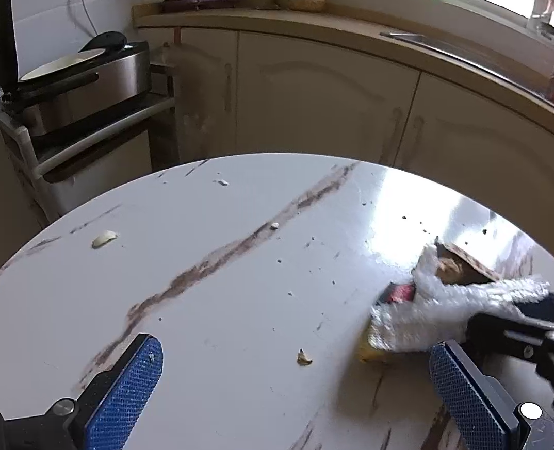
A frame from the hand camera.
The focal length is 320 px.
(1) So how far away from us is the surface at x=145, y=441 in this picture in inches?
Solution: 5.0
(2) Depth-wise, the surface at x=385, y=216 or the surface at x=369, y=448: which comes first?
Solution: surface at x=369, y=448
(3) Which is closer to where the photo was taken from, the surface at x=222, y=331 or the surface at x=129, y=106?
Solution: surface at x=222, y=331
